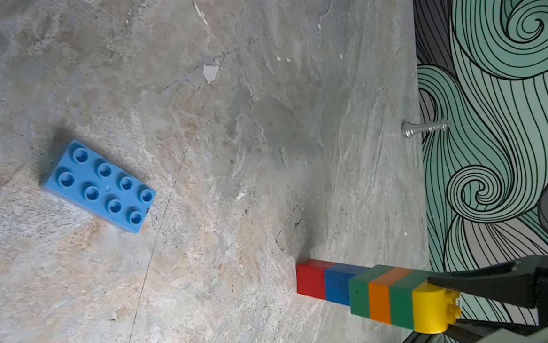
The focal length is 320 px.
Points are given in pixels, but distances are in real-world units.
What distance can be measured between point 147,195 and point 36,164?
0.07 meters

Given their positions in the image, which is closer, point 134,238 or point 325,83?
point 134,238

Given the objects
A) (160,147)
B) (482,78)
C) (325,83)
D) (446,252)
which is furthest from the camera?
(446,252)

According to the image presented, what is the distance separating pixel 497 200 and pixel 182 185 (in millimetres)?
690

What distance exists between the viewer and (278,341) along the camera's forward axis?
1.113 feet

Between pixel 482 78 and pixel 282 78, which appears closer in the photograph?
pixel 282 78

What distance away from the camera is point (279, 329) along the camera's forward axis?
1.122 feet

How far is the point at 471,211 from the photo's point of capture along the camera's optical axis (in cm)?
72.2

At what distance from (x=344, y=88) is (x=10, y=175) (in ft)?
1.36

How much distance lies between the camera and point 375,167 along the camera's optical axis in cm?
53.8

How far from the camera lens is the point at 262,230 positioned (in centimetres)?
33.3

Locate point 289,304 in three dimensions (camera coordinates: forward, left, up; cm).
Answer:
(35.8, -1.6, -14.3)

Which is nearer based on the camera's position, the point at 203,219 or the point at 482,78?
the point at 203,219

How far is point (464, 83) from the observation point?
0.72 metres

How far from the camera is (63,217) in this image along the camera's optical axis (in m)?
0.20

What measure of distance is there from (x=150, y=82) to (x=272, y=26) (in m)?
0.17

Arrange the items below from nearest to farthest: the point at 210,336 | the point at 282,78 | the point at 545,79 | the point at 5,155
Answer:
the point at 5,155
the point at 210,336
the point at 282,78
the point at 545,79

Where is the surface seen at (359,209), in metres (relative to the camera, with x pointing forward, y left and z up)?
(0.489, -0.126, -0.055)

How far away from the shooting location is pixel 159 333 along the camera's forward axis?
9.40 inches

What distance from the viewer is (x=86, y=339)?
0.20 m

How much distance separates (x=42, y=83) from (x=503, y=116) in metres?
0.78

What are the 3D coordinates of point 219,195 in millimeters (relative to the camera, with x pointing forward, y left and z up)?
(293, 53, -21)

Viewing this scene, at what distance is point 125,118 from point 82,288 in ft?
0.38
